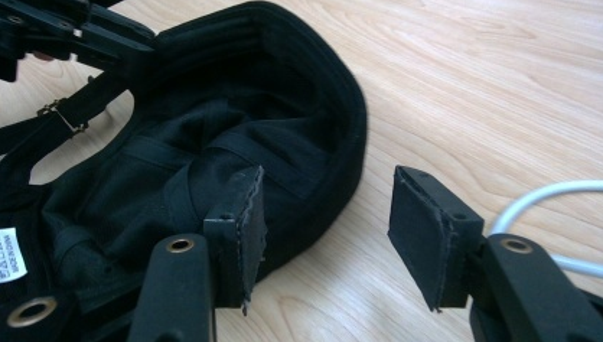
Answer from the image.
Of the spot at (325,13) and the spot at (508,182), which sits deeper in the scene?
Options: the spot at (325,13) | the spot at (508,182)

the spot at (325,13)

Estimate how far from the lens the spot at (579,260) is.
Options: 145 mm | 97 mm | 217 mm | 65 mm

145 mm

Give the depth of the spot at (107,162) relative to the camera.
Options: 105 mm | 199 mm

199 mm

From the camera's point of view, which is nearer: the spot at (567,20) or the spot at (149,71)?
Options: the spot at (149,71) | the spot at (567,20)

the spot at (149,71)

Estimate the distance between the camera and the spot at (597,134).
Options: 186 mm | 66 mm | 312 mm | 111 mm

186 mm

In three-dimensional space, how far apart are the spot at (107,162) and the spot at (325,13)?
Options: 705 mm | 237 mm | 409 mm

237 mm

